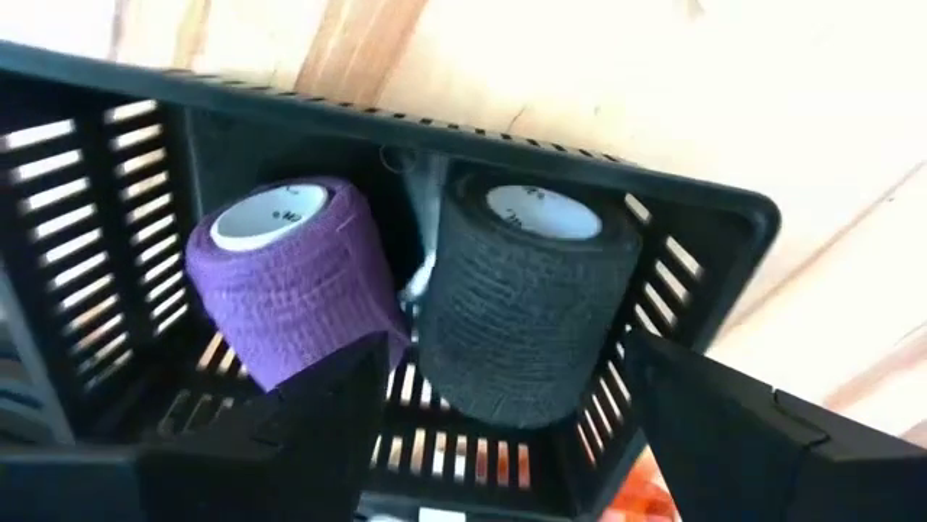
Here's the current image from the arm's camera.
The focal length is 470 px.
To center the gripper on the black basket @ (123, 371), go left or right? The answer is left.
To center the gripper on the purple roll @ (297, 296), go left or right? The answer is left.
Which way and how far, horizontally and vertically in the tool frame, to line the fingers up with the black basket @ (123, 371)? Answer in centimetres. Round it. Shift 11 centimetres left and 2 centimetres down.
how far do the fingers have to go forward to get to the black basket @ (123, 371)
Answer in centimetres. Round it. Roughly 2 centimetres.
